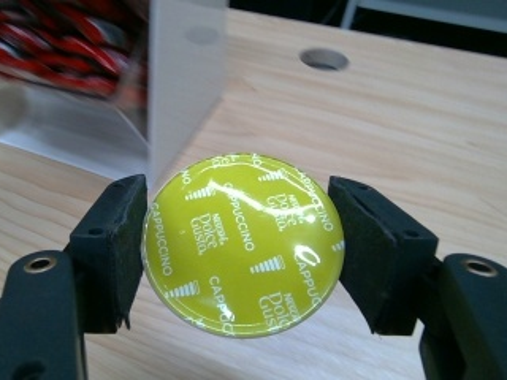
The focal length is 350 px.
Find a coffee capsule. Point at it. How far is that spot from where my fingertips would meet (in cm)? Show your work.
Where the fingertips would meet: at (235, 216), depth ≈ 11.2 cm
Coffee capsule: at (243, 244), depth ≈ 8.2 cm
Ahead = object depth - fingertip depth = 8.2 - 11.2 = -3.0 cm
Right of the fingertips ≈ -0.1 cm
Down from the fingertips ≈ 0.5 cm
Distance = sqrt(ahead^2 + right^2 + down^2) = sqrt((-3.0)^2 + (-0.1)^2 + 0.5^2) = 3.0 cm
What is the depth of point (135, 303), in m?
0.174
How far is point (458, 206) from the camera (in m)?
0.222
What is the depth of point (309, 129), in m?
0.275
